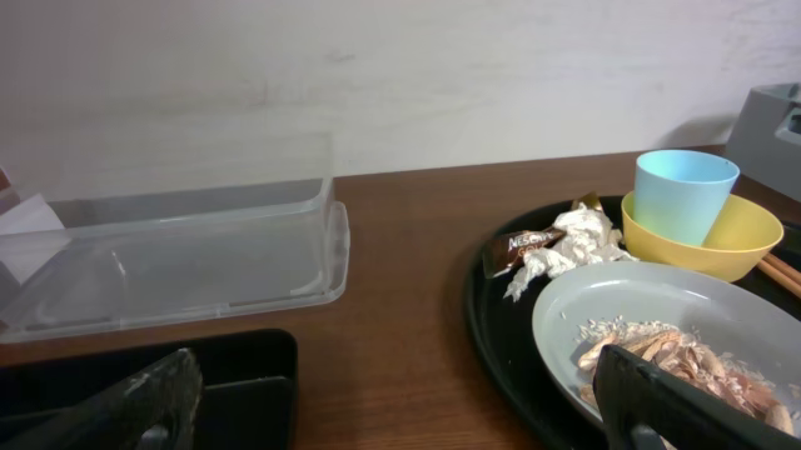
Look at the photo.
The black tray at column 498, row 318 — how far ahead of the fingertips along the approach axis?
19.9 cm
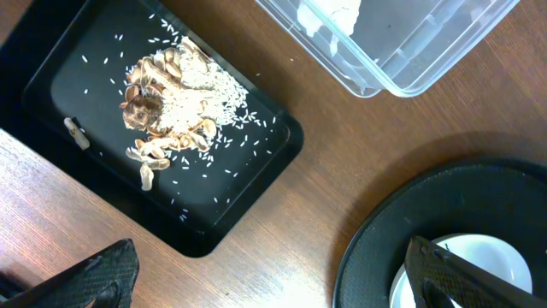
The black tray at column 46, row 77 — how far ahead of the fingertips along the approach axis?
22.3 cm
